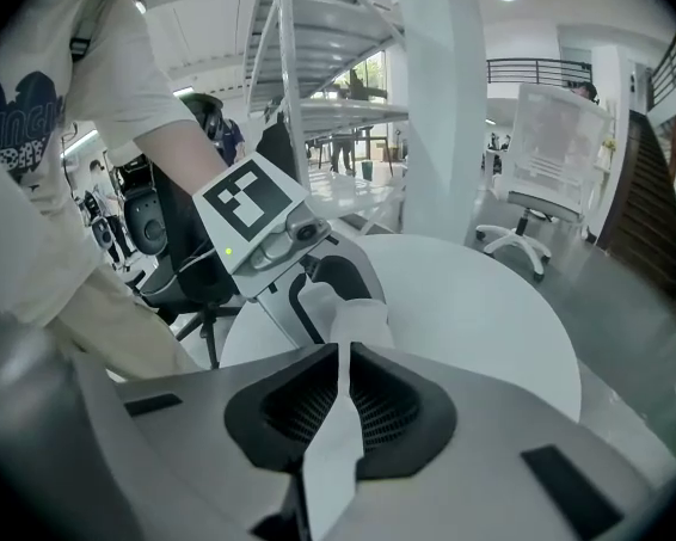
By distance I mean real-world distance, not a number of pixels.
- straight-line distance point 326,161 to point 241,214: 4.10 m
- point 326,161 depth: 3.51 m
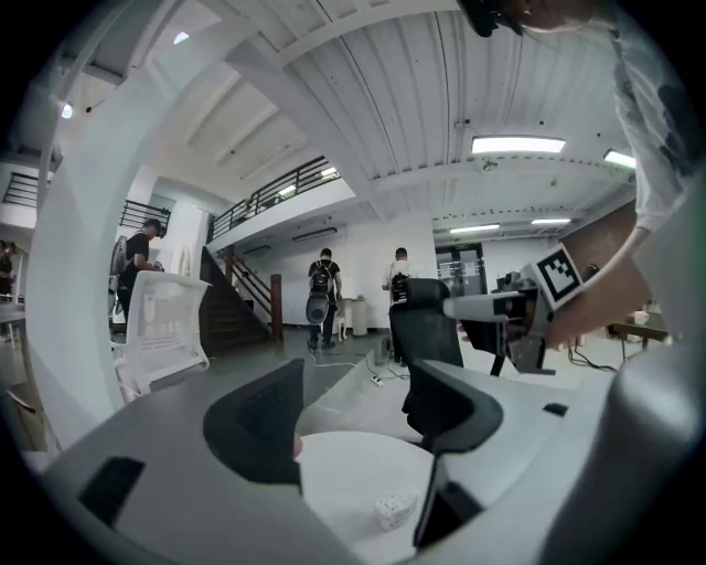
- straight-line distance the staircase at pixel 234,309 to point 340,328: 2.20 m
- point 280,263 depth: 4.40 m
